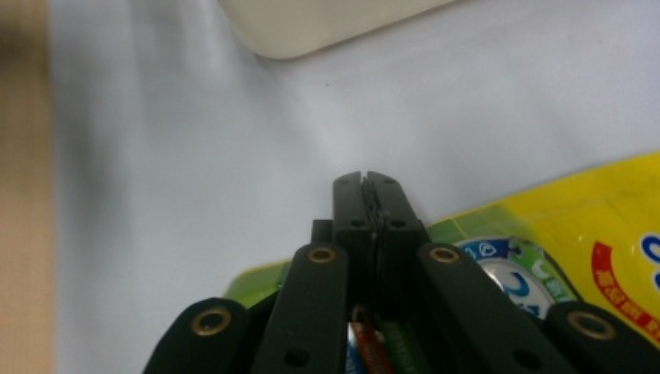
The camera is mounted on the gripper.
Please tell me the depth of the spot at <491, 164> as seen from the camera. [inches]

4.8 in.

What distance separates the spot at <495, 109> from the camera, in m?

0.131 m.

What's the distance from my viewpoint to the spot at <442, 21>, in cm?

15.2 cm.

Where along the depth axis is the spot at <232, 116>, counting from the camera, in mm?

145 mm.

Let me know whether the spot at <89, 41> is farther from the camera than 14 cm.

Yes.

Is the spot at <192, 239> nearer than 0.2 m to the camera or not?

Yes.

